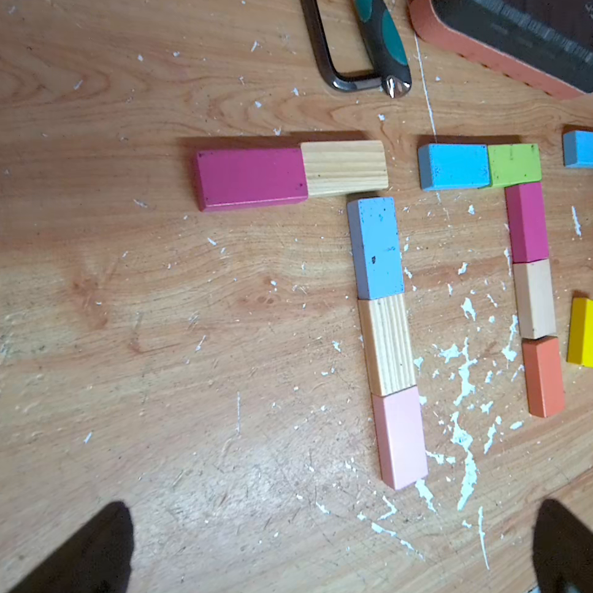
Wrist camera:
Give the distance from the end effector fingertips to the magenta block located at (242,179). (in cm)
17.3

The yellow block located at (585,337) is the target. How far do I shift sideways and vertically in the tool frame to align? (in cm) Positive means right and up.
23.1, -11.8

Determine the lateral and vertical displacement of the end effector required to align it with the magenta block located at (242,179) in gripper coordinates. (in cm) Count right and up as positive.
-4.8, 3.7

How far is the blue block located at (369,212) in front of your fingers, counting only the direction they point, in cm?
19.2

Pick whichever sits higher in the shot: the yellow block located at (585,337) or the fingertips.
the yellow block located at (585,337)

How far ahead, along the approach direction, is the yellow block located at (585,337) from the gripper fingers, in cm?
25.3

